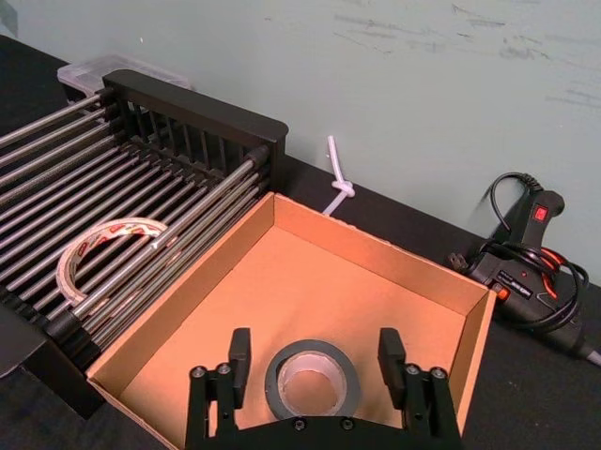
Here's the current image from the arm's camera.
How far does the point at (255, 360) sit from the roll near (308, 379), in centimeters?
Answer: 3.9 centimeters
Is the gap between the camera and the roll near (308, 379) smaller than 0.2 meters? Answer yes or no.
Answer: no
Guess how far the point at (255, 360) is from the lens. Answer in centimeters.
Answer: 26.3 centimeters
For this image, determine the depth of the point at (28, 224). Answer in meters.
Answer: 0.328 meters
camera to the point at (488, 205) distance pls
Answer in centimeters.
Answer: 35.0 centimeters
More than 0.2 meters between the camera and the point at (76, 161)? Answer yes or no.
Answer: yes
